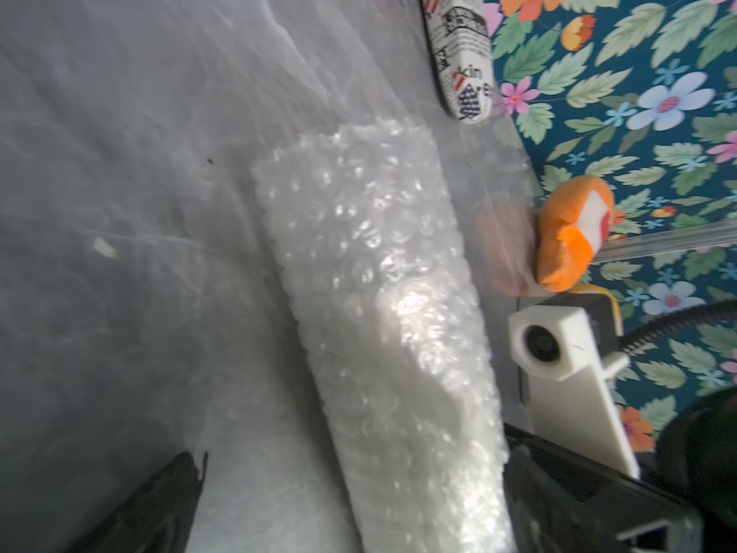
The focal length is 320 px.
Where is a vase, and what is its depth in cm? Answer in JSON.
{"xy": [414, 321], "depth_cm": 10.3}
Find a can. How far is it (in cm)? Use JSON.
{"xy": [458, 59], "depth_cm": 25.5}
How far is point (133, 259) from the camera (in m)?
0.095
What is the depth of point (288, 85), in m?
0.148
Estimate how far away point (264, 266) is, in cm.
12.6
